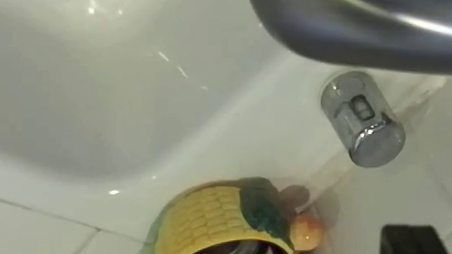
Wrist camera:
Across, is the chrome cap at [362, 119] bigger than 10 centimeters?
no
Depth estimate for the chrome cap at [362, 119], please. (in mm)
about 413 millimeters
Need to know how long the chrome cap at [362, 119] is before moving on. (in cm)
about 7.3 centimeters
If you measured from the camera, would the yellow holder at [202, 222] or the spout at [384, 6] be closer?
the spout
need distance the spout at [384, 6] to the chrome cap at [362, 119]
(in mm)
about 237 millimeters
